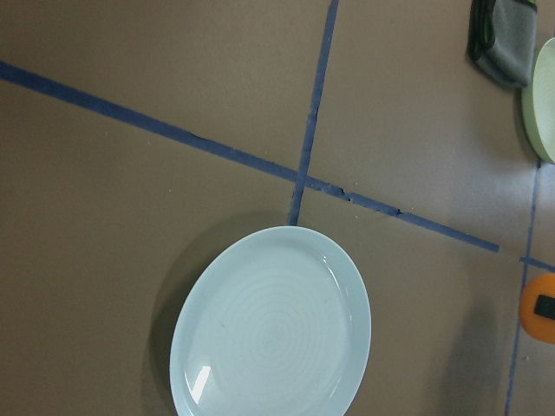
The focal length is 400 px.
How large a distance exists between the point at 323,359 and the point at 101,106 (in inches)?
9.87

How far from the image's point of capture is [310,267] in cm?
32.2

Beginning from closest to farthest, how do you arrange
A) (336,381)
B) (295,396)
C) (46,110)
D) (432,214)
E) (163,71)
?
(46,110), (163,71), (295,396), (336,381), (432,214)

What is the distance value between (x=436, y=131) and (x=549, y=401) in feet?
1.314

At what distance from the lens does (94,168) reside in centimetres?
23.9

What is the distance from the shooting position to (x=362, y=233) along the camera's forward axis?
352 mm

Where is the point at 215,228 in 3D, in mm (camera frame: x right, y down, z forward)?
(-43, 12, 279)

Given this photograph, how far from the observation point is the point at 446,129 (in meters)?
0.412

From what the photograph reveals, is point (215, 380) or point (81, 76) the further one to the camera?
point (215, 380)

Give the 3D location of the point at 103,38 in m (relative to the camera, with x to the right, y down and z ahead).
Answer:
(-0.104, -0.103, 0.241)

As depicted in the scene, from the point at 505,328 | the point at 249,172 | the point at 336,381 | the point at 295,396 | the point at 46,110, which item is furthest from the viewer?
the point at 505,328

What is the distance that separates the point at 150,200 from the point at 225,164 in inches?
2.26

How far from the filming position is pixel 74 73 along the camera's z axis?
233 millimetres

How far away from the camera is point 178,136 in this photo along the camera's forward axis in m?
0.266

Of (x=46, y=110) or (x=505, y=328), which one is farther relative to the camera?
(x=505, y=328)

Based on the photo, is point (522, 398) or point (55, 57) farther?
point (522, 398)

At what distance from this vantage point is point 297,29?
31.4cm

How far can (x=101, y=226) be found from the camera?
24.1 cm

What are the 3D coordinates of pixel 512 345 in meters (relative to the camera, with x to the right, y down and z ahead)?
(0.278, 0.160, 0.476)

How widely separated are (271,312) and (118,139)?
0.535 ft

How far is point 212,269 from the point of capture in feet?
0.887

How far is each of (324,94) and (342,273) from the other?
0.149 meters

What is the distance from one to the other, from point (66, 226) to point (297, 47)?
211 millimetres
